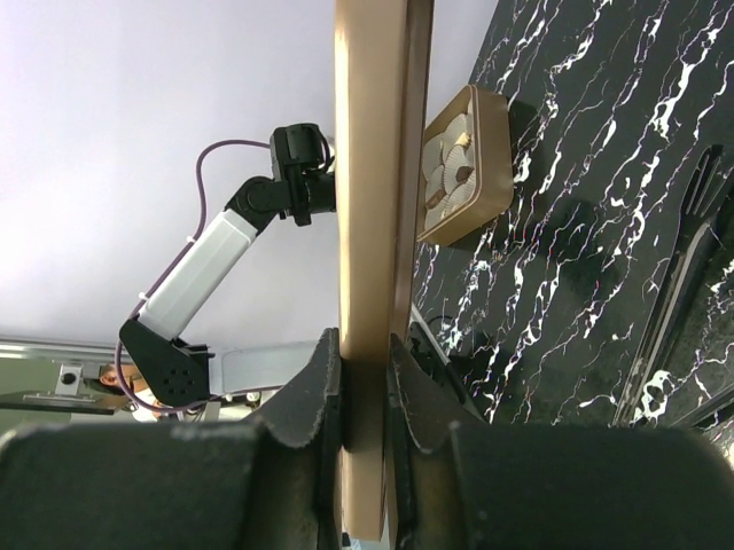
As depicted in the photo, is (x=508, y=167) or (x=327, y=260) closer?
(x=508, y=167)

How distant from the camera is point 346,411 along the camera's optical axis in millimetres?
118

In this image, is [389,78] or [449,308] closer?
[389,78]

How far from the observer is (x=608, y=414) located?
0.42 metres

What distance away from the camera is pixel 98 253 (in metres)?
0.80

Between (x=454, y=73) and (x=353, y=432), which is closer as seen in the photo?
(x=353, y=432)

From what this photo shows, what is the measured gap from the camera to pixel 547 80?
0.56m

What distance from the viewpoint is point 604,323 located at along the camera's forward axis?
43.4cm

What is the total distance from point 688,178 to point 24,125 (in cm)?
86.7

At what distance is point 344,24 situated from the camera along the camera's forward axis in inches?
3.09

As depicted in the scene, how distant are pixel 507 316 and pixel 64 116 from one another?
0.72 meters

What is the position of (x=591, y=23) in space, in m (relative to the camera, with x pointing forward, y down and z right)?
(0.507, -0.293, 0.251)

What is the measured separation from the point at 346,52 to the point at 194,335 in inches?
37.25

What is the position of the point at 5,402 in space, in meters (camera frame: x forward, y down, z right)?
(0.760, 0.210, -0.627)

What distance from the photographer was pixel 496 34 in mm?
687

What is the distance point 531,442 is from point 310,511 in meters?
0.04

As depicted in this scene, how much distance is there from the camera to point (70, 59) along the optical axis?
65.1 cm

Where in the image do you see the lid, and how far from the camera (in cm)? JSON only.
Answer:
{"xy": [369, 172], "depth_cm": 8.8}
